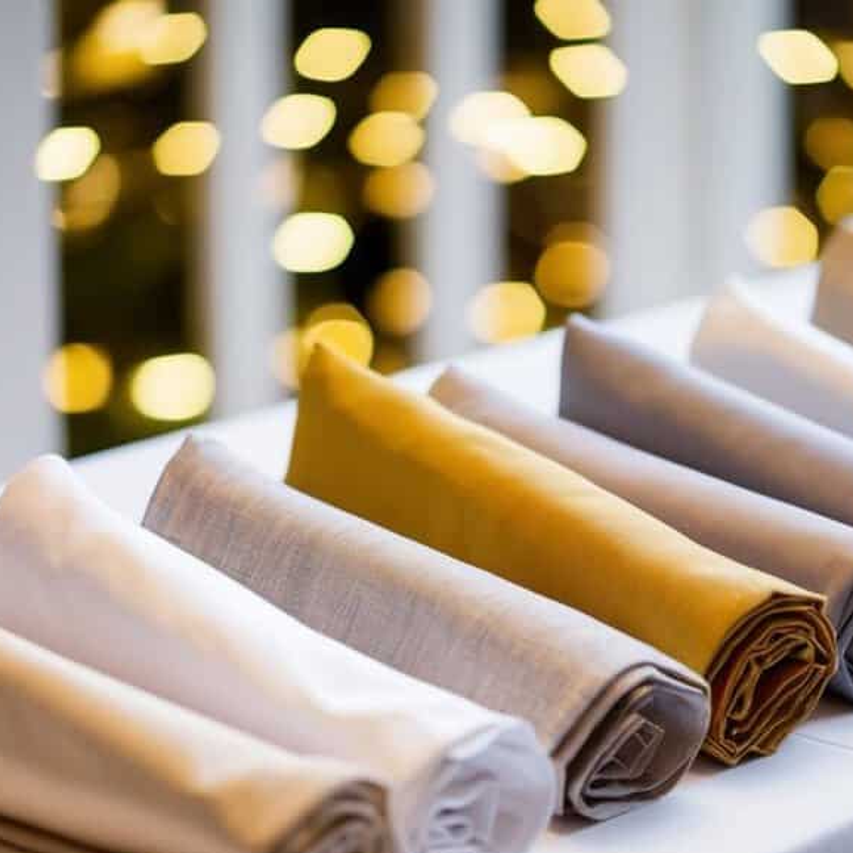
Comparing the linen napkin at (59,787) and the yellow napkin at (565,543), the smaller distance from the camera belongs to the linen napkin.
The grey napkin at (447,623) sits 109.7 centimeters from the camera.
